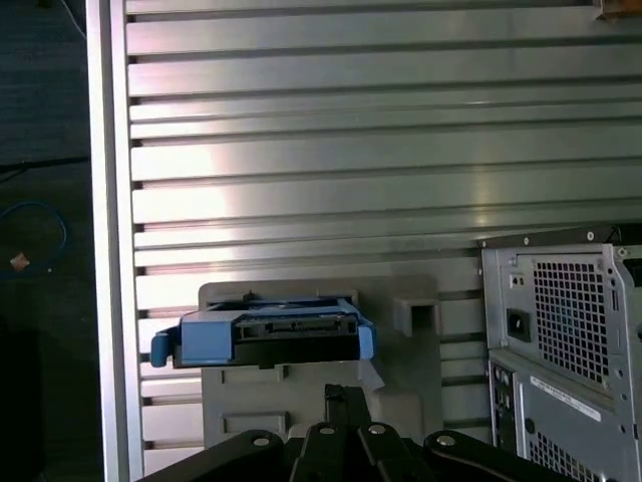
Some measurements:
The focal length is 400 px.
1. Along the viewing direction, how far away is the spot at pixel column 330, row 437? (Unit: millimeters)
~107 millimeters
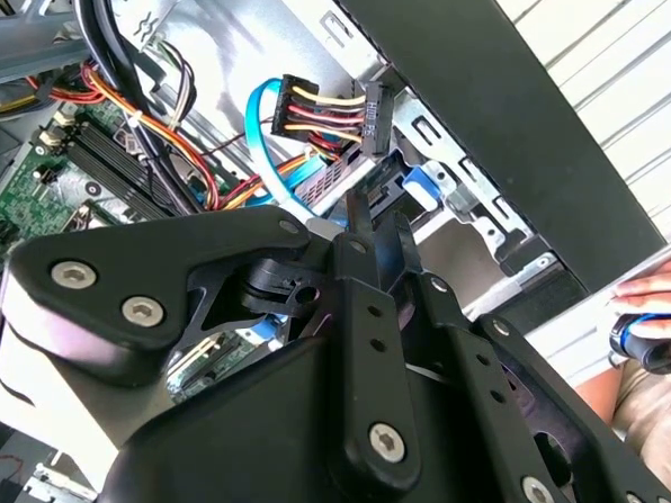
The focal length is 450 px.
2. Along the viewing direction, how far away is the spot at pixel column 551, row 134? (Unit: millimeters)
~158 millimeters
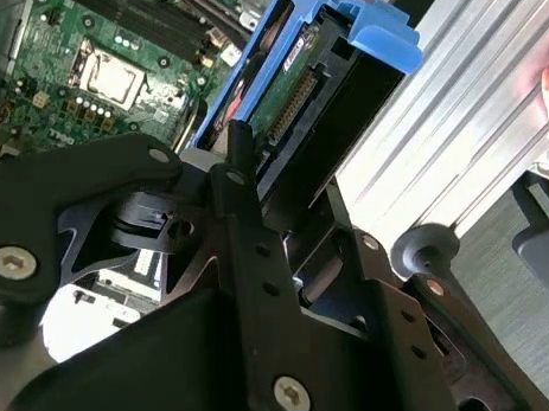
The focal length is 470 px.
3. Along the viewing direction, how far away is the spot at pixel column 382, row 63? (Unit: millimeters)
~121 millimeters
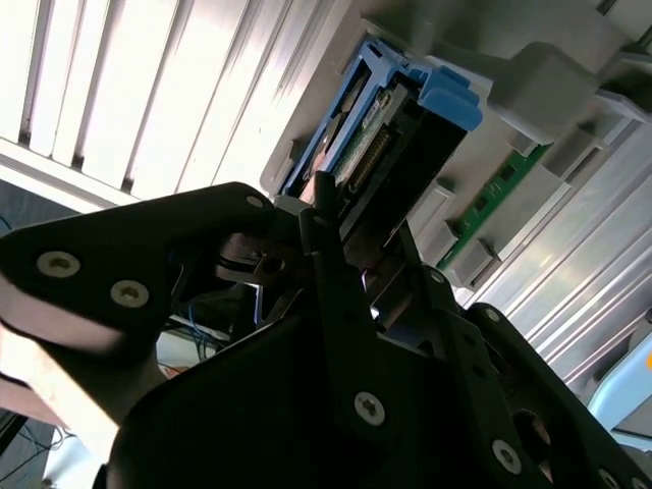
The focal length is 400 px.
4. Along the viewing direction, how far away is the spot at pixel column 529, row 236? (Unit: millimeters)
~342 millimeters
